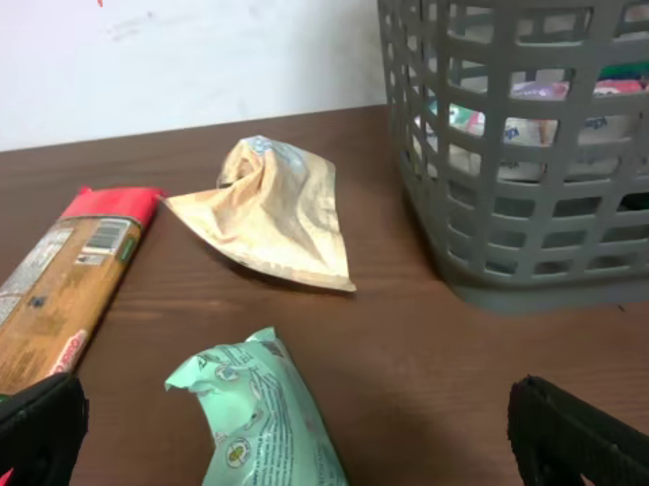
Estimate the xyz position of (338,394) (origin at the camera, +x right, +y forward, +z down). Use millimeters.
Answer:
(8, 270, 93)

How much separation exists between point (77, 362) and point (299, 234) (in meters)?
0.191

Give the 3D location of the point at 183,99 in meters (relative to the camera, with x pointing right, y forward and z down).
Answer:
(-0.191, 0.581, -0.195)

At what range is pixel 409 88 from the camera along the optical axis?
29.4 cm

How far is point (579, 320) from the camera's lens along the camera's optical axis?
30.3 centimetres

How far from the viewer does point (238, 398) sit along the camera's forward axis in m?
0.225

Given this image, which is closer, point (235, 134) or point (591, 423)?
point (591, 423)

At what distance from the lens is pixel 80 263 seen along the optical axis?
34.2cm

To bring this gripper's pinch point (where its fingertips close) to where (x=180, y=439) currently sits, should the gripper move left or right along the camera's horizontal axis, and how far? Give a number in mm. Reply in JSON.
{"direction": "left", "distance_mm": 77}

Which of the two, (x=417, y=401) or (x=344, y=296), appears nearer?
(x=417, y=401)

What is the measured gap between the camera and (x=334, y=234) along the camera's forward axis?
1.268 ft

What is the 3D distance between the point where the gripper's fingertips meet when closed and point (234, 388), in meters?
0.146

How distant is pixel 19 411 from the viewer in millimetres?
72

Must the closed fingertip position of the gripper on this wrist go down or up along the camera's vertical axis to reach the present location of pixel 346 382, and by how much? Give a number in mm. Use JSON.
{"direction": "down", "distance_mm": 54}

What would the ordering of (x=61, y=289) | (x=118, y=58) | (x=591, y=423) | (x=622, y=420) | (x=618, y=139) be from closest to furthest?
(x=591, y=423) < (x=618, y=139) < (x=622, y=420) < (x=61, y=289) < (x=118, y=58)

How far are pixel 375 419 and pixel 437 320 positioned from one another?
8.7 cm

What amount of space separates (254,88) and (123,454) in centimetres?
47.2

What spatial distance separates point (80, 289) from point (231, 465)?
0.205 metres

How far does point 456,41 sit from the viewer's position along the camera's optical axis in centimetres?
20.2

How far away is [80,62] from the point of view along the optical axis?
0.538 metres

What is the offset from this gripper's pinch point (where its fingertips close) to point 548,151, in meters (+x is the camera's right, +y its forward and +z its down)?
(0.112, 0.118, -0.077)

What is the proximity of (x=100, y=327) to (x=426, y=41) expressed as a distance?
0.972ft

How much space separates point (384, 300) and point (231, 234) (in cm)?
12.6

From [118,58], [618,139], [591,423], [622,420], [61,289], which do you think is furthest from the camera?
[118,58]

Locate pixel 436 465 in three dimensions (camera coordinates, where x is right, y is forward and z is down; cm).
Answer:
(5.8, 23.4, 11.7)

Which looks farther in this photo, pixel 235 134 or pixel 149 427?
pixel 235 134

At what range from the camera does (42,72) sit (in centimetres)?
53.9
